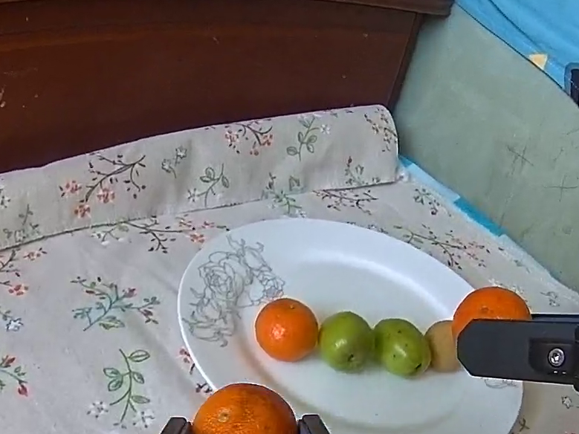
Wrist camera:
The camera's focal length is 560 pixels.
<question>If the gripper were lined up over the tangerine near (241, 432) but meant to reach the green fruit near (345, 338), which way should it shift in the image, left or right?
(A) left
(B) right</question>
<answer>B</answer>
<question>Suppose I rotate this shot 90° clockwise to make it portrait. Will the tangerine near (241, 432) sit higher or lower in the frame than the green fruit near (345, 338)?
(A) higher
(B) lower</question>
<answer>A</answer>
